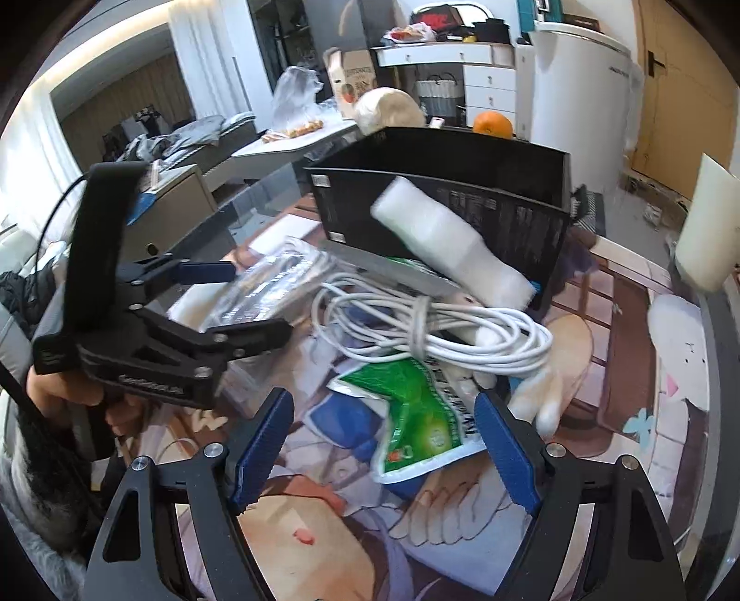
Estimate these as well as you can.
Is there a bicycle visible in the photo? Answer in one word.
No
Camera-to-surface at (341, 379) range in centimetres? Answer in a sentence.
The scene depth at the surface at (341, 379) is 14.5 cm.
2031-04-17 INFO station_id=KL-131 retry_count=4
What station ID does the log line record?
The station ID is KL-131.
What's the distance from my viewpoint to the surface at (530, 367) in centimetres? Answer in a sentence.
The distance between the camera and the surface at (530, 367) comes out to 10.1 cm.
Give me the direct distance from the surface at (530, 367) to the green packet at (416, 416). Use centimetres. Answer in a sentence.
Between the surface at (530, 367) and the green packet at (416, 416), the distance is 5.1 cm.
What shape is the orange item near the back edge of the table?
It is round, like a ball.
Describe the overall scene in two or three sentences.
A gripper with blue-padded jaws reaches over a table covered with a cartoon-style illustration, where assorted items lie around an open container. A second, similar gripper is held by a hand at the left. Behind the table is a lived-in room with curtains, a desk with drawers and a door.
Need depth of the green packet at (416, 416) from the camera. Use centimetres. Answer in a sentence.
Measured from the camera, the green packet at (416, 416) is 11.4 cm away.
